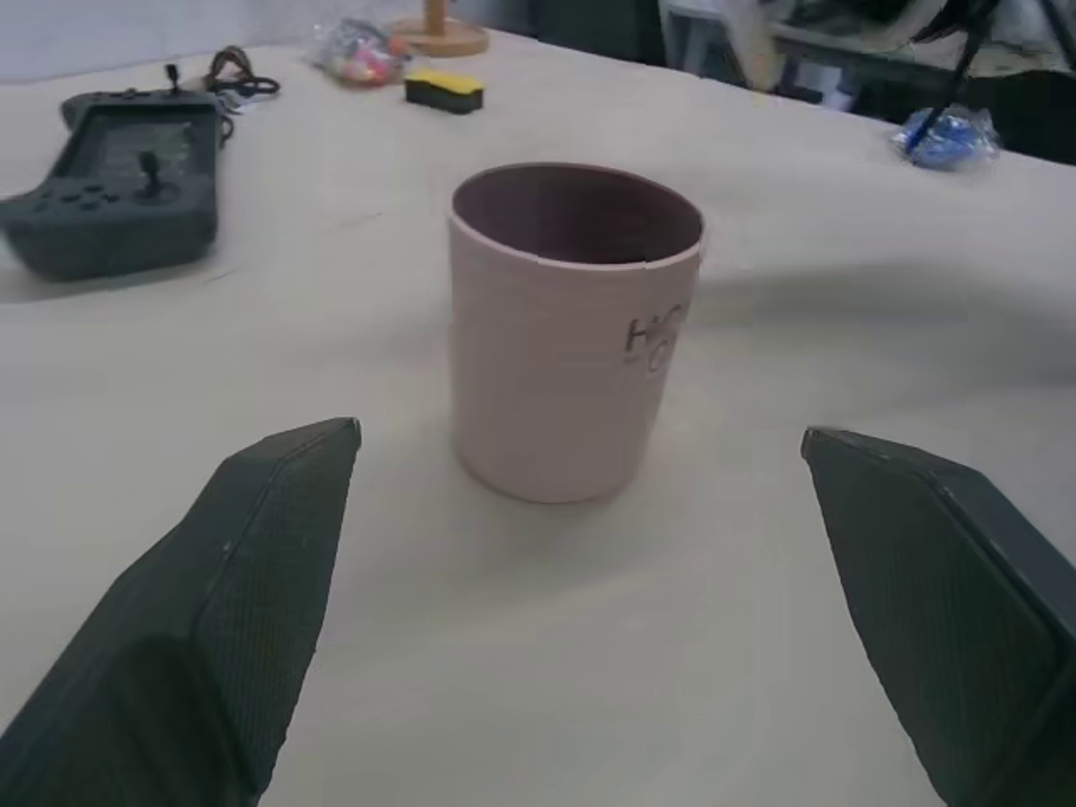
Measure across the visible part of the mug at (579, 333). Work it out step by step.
Actual size: about 7.1 cm
Opposite edges: (449, 333), (678, 333)
Size in the image = 678 - 449 = 229 px
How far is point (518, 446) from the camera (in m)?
0.215
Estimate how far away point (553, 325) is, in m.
0.183
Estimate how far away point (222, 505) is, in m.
0.068
